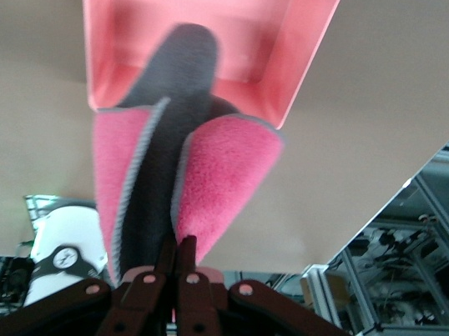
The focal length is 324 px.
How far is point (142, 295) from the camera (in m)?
0.107
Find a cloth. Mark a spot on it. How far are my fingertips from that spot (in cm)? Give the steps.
Where the fingertips would meet: at (181, 254), depth ≈ 16.4 cm
Cloth: at (225, 169), depth ≈ 17.5 cm
Ahead = object depth - fingertip depth = 17.5 - 16.4 = 1.1 cm
Right of the fingertips ≈ 2.3 cm
Down from the fingertips ≈ -4.2 cm
Total distance = sqrt(ahead^2 + right^2 + down^2) = sqrt(1.1^2 + 2.3^2 + (-4.2)^2) = 4.9 cm
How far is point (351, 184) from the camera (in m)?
0.668
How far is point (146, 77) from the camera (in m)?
0.204
